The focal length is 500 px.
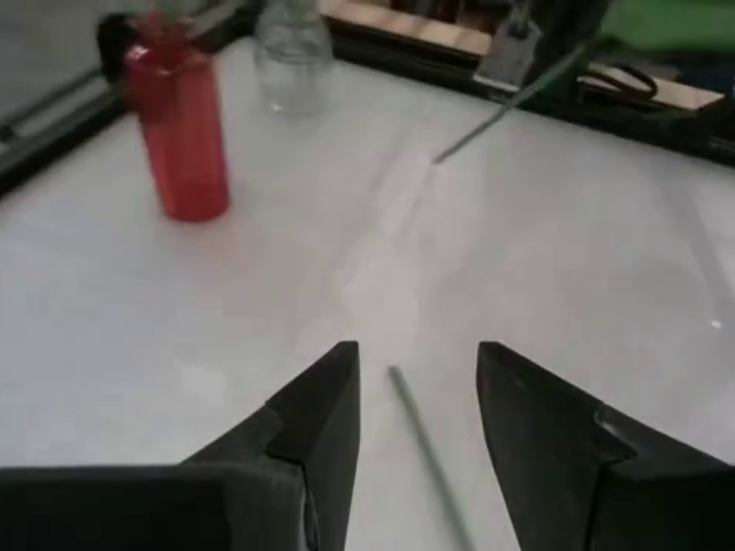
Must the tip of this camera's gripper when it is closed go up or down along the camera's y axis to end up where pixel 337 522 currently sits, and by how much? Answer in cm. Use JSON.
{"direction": "down", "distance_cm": 1.9}

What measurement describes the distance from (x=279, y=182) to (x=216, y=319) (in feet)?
0.469

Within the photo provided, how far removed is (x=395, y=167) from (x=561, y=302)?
18.3 cm

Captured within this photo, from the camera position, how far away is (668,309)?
0.354 meters

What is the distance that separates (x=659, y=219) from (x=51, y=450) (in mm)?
469

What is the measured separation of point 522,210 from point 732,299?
0.557ft

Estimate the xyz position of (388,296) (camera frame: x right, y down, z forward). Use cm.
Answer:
(1.4, 1.4, 33.7)

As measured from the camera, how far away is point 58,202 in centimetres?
36.6

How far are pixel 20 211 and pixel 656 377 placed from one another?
0.450m

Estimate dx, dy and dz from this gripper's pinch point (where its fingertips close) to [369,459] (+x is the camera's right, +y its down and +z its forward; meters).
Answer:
(-0.010, 0.076, 0.149)

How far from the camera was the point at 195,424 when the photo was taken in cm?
26.2

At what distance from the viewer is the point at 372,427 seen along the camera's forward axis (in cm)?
27.1

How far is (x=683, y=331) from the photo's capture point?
0.340m

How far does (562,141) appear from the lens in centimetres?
49.7

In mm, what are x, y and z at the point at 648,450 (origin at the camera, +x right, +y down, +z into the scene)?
(35, 22, 60)

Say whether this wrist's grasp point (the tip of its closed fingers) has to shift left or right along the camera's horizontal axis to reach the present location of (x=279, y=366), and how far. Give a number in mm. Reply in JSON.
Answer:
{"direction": "left", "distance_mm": 63}

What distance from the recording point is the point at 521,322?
1.091 feet

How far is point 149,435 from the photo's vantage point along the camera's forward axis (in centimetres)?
25.6

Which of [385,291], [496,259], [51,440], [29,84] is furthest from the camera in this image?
[29,84]

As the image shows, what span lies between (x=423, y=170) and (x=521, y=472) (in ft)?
1.245

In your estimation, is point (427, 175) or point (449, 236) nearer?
point (449, 236)

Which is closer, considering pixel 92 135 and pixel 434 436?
pixel 434 436

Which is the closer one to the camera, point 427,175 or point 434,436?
point 434,436

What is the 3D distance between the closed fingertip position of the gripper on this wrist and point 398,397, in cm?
18.3

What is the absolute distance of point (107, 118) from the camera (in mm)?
435

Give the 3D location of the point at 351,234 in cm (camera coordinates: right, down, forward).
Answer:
(-1.2, -3.0, 37.4)

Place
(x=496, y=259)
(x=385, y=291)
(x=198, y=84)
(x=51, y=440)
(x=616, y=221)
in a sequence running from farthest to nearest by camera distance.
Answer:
(x=616, y=221)
(x=496, y=259)
(x=385, y=291)
(x=198, y=84)
(x=51, y=440)
